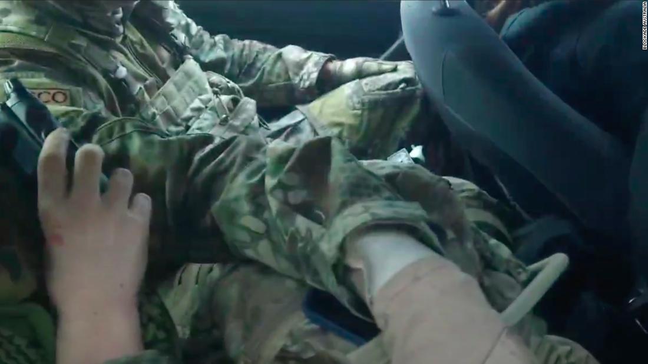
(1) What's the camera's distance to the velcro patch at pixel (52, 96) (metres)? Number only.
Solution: 1.54
